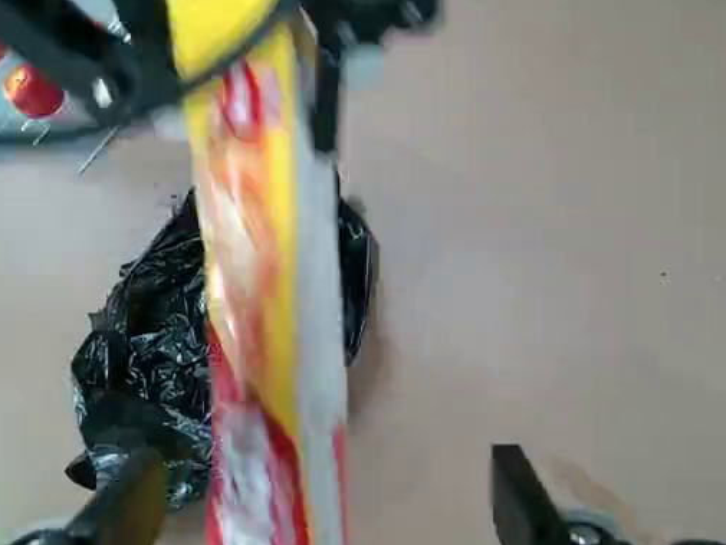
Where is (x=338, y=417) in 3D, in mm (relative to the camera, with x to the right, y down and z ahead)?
(-9, 56, 216)

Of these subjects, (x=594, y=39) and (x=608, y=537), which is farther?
(x=594, y=39)

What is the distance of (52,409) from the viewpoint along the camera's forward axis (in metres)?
0.682

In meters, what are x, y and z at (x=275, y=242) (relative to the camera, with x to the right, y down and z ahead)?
(-0.029, -0.010, 0.185)

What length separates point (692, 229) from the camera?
0.480 metres

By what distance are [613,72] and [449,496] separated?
1.466ft

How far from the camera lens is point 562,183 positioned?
1.773 feet

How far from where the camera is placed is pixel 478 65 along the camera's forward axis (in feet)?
2.083

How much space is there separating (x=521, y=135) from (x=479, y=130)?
0.152 feet

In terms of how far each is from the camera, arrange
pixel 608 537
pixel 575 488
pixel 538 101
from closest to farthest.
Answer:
pixel 608 537 → pixel 575 488 → pixel 538 101

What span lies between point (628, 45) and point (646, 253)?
0.782ft

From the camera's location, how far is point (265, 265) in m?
0.186

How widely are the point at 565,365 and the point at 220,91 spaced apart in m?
0.398

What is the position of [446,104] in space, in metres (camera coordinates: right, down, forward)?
(0.095, -0.193, 0.630)

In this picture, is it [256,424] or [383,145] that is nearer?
[256,424]

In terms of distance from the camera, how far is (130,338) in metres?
0.655

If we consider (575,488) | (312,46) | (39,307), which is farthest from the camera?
(39,307)

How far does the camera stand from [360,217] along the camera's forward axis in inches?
23.72

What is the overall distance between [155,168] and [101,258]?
14.5 centimetres

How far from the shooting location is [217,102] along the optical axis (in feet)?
0.573

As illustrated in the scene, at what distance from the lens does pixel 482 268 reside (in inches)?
21.23

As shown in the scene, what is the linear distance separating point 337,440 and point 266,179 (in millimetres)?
103

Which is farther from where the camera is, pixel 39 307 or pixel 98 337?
pixel 39 307
